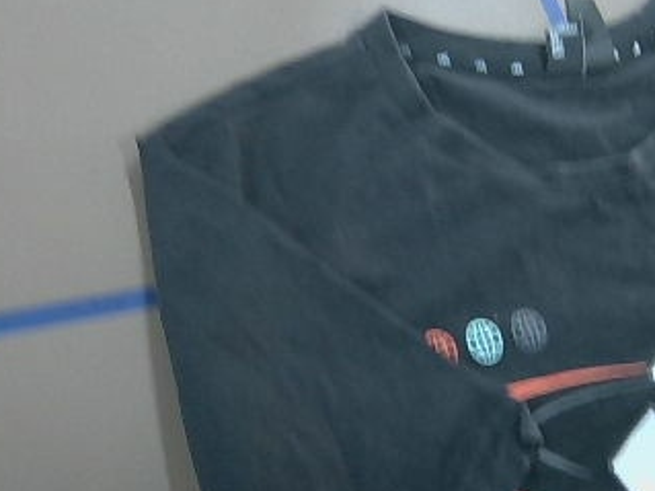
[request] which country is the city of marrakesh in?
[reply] morocco
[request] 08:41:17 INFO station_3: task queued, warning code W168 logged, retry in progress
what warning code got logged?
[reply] W168
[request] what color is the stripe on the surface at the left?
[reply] blue
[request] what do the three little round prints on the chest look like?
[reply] globes with grid lines
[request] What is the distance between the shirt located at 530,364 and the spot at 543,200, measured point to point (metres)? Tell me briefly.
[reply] approx 0.088 meters
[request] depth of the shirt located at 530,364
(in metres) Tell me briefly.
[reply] Roughly 0.434 meters.
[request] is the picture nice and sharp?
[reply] no, it's pretty soft and blurry, especially around the edges.
